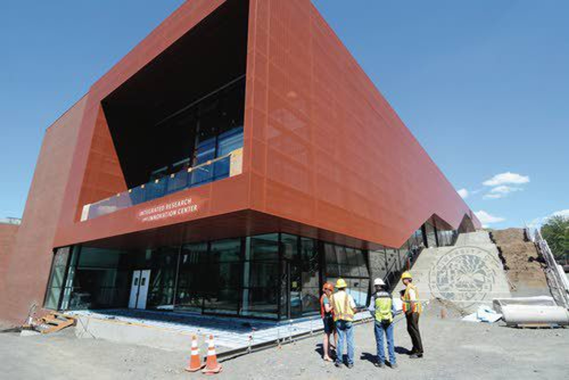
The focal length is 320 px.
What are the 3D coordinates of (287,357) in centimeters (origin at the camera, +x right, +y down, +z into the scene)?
(9, 442, 836)

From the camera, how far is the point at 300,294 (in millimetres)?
15047

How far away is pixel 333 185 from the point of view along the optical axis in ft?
49.0

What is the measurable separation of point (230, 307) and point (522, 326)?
1197cm

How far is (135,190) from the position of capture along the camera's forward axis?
49.3 ft

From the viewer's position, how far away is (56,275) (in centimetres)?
1950

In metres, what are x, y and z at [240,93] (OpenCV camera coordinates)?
(-2.61, -5.74, 18.88)

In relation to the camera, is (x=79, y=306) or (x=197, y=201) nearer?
(x=197, y=201)

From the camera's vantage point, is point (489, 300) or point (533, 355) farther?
point (489, 300)

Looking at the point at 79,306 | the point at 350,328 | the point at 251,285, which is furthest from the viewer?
the point at 79,306

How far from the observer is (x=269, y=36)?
12.7 meters

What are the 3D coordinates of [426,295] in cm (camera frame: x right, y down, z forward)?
(967, 720, 2162)

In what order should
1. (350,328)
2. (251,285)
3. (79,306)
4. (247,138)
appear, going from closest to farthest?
(350,328) < (247,138) < (251,285) < (79,306)

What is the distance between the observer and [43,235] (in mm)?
21766

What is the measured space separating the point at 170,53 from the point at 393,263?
22137 mm

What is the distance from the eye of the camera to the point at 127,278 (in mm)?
21422

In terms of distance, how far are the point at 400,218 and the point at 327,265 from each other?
32.8 ft

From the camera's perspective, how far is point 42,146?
27.5 m

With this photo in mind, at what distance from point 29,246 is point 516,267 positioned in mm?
36898

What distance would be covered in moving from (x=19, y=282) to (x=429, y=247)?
1407 inches

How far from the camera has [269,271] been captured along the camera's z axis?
14.5m

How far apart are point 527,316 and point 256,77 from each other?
42.8 feet
